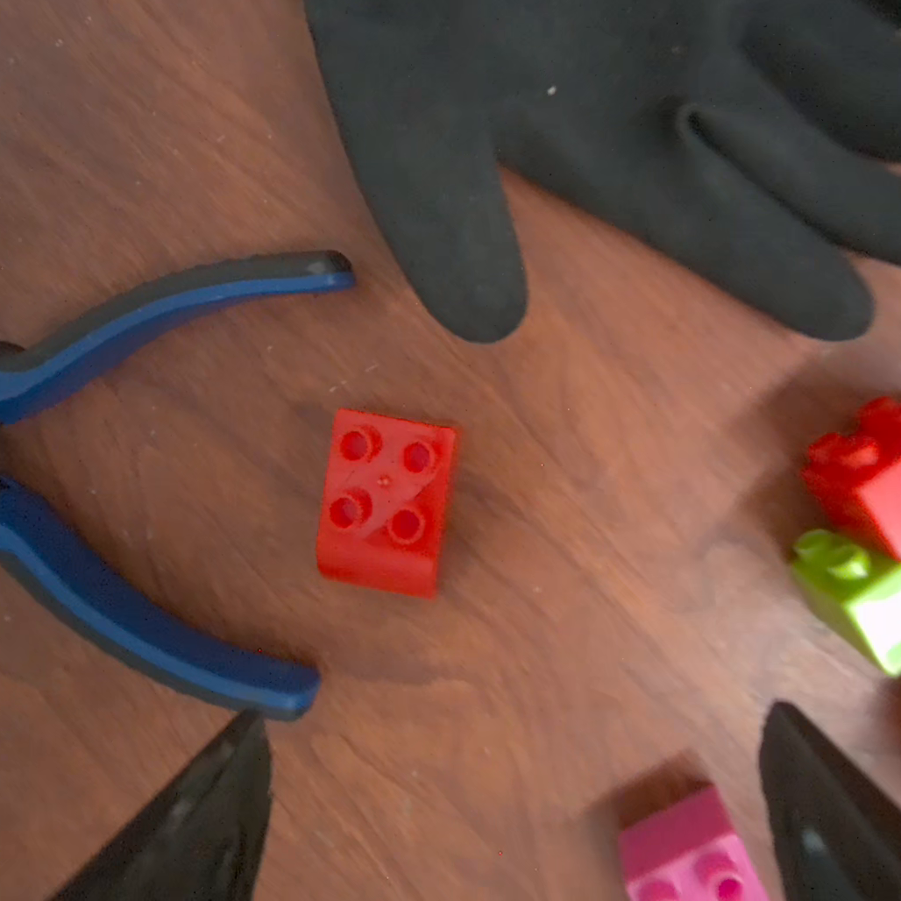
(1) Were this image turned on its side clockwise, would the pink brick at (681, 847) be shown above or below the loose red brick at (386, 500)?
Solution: below
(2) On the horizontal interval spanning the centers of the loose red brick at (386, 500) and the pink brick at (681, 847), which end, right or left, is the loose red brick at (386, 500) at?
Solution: left
